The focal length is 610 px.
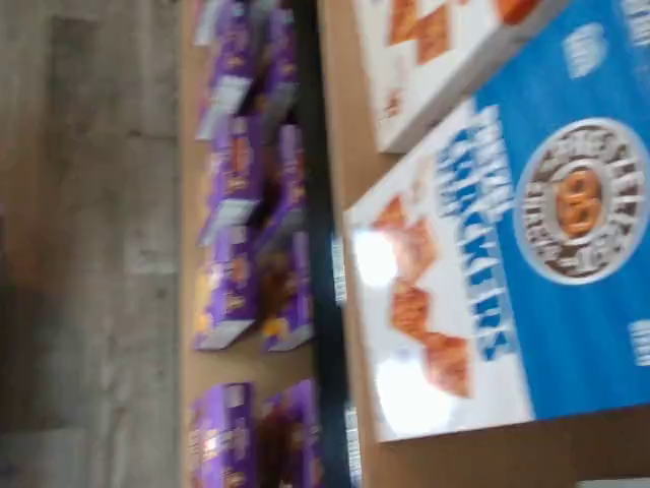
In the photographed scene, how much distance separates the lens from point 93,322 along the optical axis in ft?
3.316

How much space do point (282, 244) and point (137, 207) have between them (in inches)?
10.99

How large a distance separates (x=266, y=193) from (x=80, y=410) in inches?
17.55

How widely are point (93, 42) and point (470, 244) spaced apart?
1.133m

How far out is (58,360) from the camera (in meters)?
0.971

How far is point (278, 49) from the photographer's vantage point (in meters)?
1.016

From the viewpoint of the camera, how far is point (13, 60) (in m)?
1.118

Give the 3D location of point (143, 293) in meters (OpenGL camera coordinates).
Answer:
(-0.327, -0.066, -1.056)

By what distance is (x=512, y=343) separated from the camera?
244 millimetres

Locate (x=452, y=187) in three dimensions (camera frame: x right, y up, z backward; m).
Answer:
(0.055, 0.031, -0.283)

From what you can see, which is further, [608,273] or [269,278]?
[269,278]

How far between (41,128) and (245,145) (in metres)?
0.437

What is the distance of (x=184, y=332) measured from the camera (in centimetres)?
99.2

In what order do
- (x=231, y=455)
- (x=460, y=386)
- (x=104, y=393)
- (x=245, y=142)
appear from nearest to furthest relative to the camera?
(x=460, y=386)
(x=231, y=455)
(x=245, y=142)
(x=104, y=393)

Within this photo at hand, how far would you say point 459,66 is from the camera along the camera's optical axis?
333 mm

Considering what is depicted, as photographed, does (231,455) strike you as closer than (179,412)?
Yes

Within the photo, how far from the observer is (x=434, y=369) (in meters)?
0.294

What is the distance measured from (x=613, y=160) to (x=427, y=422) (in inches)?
6.20

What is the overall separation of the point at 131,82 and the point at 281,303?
1.867ft

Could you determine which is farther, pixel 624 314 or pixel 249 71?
pixel 249 71

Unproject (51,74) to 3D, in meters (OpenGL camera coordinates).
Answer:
(-0.519, 0.331, -1.134)

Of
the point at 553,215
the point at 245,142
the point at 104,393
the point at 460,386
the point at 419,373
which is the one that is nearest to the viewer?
the point at 553,215

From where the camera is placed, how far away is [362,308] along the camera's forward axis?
0.367 meters
